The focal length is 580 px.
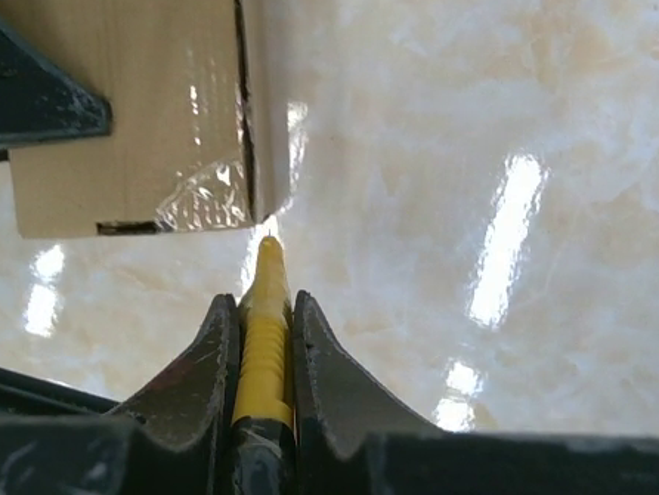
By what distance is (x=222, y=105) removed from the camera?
202 mm

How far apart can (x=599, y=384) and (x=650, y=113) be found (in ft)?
0.393

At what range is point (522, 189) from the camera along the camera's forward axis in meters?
0.254

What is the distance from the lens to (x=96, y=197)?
0.693ft

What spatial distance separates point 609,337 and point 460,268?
0.237 feet

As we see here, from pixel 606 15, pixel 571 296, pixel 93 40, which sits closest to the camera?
pixel 93 40

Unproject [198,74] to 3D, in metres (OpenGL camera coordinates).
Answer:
(-0.046, 0.061, -0.200)

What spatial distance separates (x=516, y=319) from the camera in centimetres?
26.5

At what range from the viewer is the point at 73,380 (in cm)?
28.1

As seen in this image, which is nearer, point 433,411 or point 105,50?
point 105,50

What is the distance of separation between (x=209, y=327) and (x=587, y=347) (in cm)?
20.5

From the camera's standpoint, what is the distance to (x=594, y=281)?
0.260 metres

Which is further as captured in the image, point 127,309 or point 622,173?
point 127,309

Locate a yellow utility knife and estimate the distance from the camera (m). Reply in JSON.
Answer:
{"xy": [262, 367], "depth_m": 0.105}

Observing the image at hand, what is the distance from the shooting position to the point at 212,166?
0.677 ft

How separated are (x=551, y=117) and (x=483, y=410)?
134mm

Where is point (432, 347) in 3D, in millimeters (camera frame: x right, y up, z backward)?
(46, -46, -269)

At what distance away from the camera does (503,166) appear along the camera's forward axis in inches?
9.96
